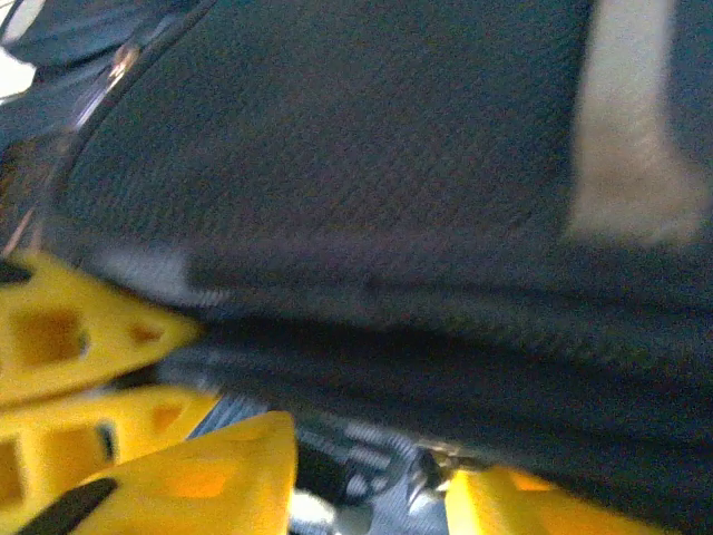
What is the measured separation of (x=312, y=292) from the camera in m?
0.077

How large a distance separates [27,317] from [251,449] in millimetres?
47

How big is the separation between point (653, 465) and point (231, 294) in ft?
0.238

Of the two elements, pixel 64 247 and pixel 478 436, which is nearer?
pixel 478 436

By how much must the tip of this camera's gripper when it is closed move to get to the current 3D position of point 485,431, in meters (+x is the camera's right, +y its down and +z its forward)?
(0.018, -0.010, -0.026)

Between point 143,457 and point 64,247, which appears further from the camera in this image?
point 64,247

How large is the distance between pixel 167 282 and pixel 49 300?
0.067 ft

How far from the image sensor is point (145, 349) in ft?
0.281

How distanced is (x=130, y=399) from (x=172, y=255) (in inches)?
1.11

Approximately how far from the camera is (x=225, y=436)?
3.08 inches

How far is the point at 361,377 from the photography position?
2.98 inches

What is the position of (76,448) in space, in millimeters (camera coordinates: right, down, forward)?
(-51, 32, 80)

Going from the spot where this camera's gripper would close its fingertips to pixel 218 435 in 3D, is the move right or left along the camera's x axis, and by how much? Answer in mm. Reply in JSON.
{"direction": "left", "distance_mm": 27}

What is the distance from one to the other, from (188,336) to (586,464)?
7.5cm

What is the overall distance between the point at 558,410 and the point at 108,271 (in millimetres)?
87

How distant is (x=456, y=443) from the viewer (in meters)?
0.068

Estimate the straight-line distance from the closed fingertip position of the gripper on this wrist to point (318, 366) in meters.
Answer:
0.025

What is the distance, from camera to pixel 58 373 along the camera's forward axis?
3.00 inches

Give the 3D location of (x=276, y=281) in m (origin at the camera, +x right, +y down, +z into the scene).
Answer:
(-0.014, 0.002, 0.079)

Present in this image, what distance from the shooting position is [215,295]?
0.279 ft

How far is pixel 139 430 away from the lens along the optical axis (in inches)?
3.24

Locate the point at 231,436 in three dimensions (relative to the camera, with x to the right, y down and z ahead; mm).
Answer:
(-22, 29, 78)

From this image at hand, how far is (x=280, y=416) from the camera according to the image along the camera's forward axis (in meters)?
0.087
